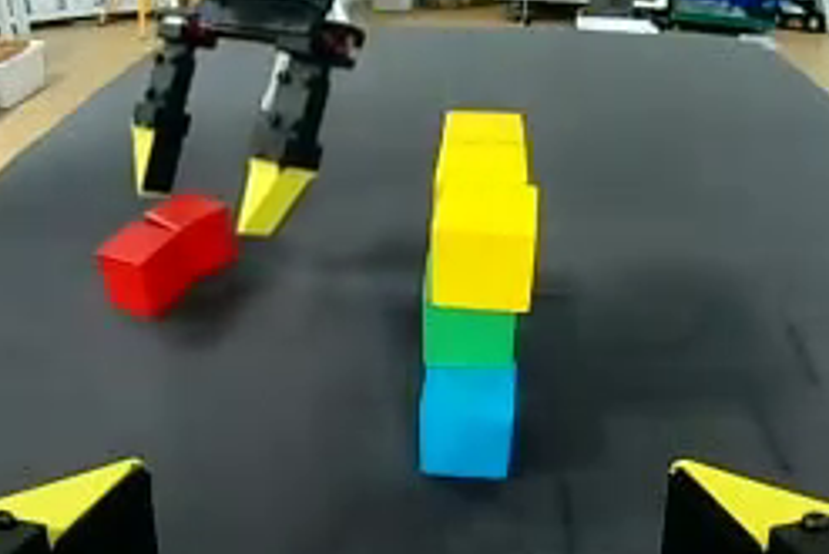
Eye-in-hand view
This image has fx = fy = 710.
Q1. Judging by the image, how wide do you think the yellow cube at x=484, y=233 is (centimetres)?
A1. Just about 3.0 centimetres.

